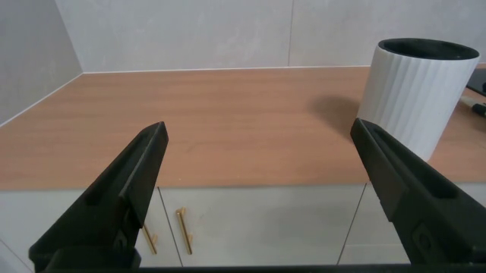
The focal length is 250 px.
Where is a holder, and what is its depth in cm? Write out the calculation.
Pixel: (418, 90)
Edge pixels: (371, 65), (455, 107)
Span in pixels = √((455 − 371)² + (107 − 65)²) = 94 px
True span ≈ 15.5 cm
Distance from the camera = focal length × true span / span in pixels = 250 × 15.5 / 94 = 41.2 cm
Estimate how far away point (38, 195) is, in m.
0.46
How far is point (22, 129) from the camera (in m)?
0.60
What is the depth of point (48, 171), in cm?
47.2
